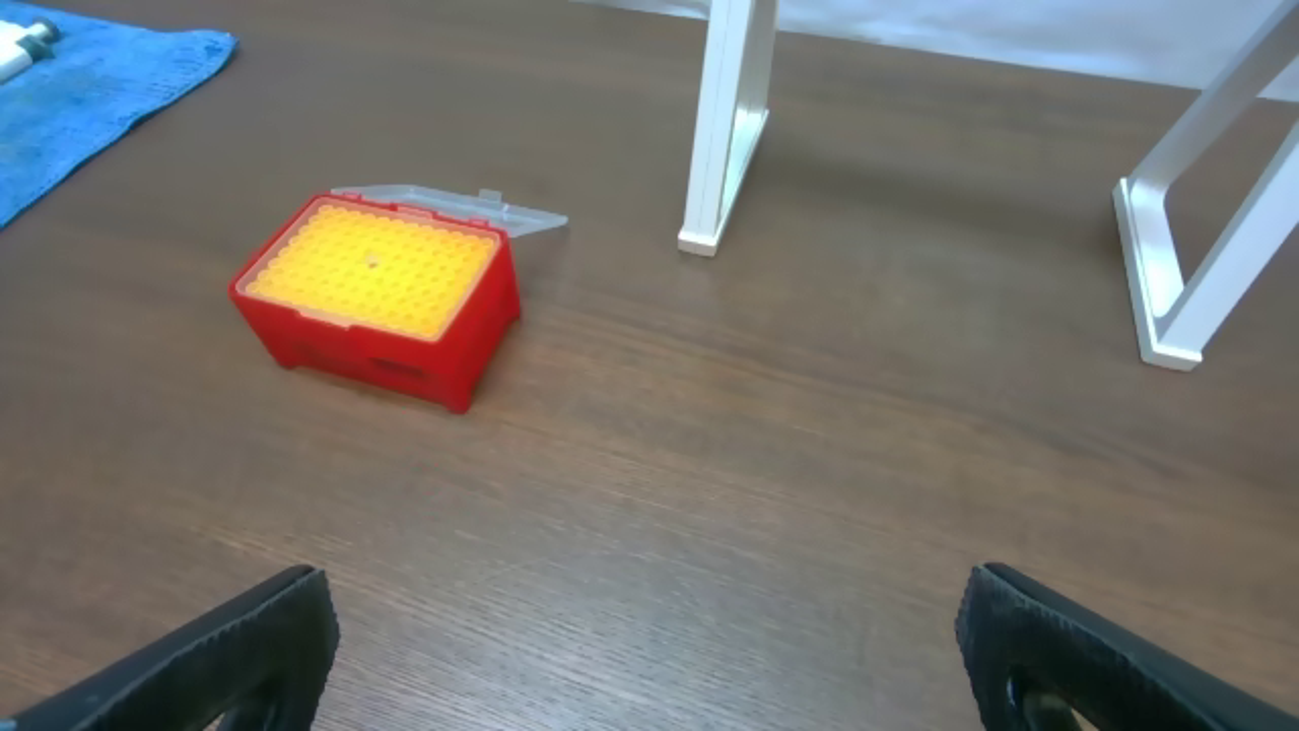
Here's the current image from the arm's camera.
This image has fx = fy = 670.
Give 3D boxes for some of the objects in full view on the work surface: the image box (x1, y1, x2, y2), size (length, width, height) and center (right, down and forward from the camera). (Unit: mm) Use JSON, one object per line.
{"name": "red pipette tip box", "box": [229, 193, 520, 412], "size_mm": [124, 89, 59], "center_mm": [-141, -33, 363]}

